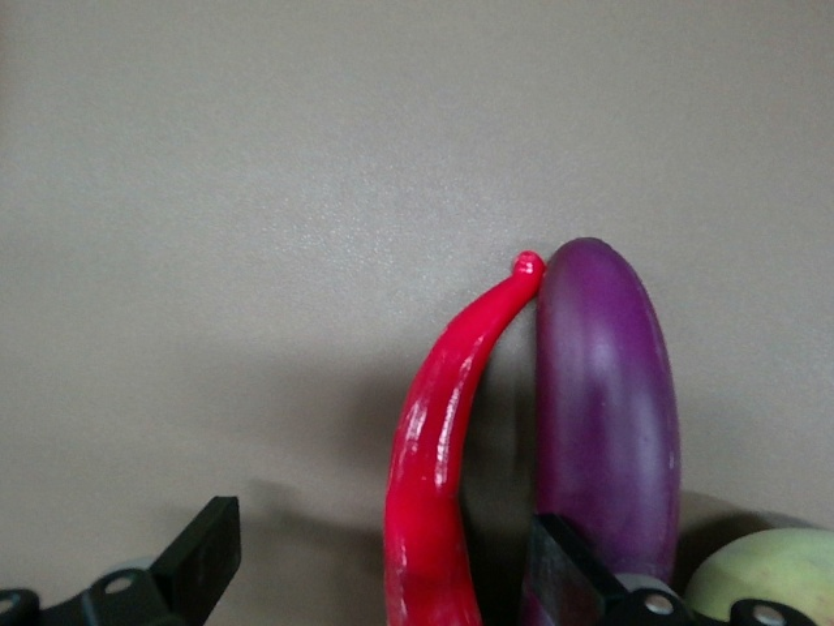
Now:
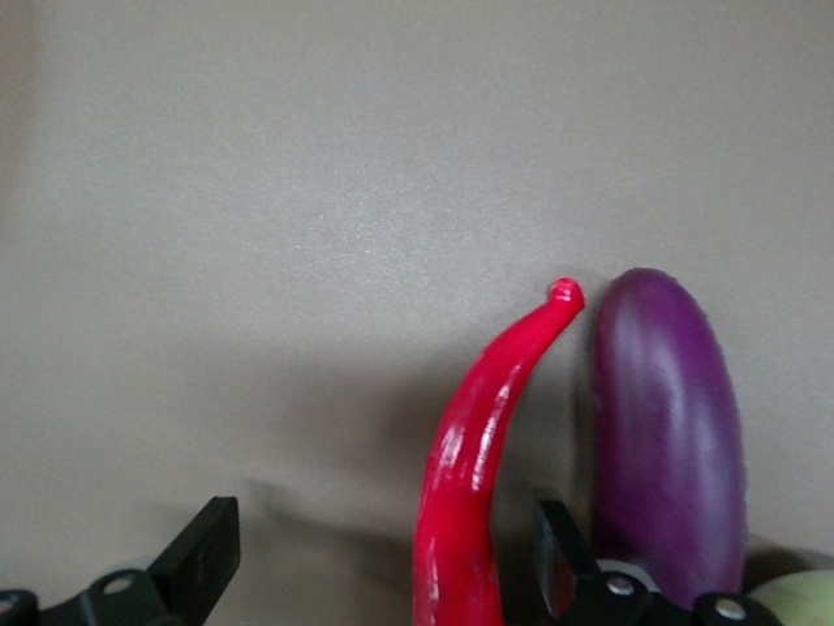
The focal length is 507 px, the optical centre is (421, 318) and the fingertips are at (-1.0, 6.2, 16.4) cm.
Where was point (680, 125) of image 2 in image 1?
[640, 97]
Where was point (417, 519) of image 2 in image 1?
[384, 503]
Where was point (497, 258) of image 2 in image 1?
[460, 235]
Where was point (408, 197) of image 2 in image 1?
[371, 177]
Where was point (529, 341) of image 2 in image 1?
[492, 315]
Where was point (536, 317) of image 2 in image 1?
[499, 291]
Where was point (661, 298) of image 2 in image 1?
[599, 267]
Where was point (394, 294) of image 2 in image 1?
[360, 273]
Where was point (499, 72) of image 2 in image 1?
[458, 51]
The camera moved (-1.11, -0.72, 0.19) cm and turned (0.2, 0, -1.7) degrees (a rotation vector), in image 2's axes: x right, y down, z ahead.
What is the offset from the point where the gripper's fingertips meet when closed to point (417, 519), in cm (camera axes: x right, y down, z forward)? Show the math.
Same point in image 1: (384, 503)
Lens distortion: small
With the camera's turn undone = (384, 503) rotated by (-0.2, 0, 1.7) degrees = (378, 504)
Disparity in x = 378 - 417 = -39 px
Pixels from centre = 378 - 421 = -43 px
Depth = (focal length * move right - pixels from centre * move ahead) / disparity = (507 * (-1.11) - (-43) * 0.19) / (-39) = (-562.77 - (-8.17)) / (-39) = -554.6 / (-39) = 14.2 cm
Right of the camera = (x - centre x) * depth / focal length = (417 - 421) * 14.2 / 507 = -0.1 cm
Down from the camera = (y - centre y) * depth / focal length = (519 - 318) * 14.2 / 507 = 5.6 cm
From the fingertips = (right, down, depth) - fingertips = (-0.1, 5.6, 14.2) - (-1.0, 6.2, 16.4) = (0.9, -0.6, -2.2) cm
Between the fingers? yes
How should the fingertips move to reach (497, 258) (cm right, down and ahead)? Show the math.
Same point in image 1: (460, 235)
Lens distortion: small
With the camera's turn undone = (460, 235) rotated by (-0.2, 0, 1.7) degrees = (462, 238)
Disparity in x = 462 - 497 = -35 px
Pixels from centre = 462 - 421 = 41 px
Depth = (focal length * move right - pixels from centre * move ahead) / disparity = (507 * (-1.11) - 41 * 0.19) / (-35) = (-562.77 - 7.79) / (-35) = -570.56 / (-35) = 16.3 cm
Right of the camera = (x - centre x) * depth / focal length = (497 - 421) * 16.3 / 507 = 2.4 cm
Down from the camera = (y - centre y) * depth / focal length = (258 - 318) * 16.3 / 507 = -1.9 cm
From the fingertips = (right, down, depth) - fingertips = (2.4, -1.9, 16.3) - (-1.0, 6.2, 16.4) = (3.4, -8.1, -0.1) cm
Between the fingers? no
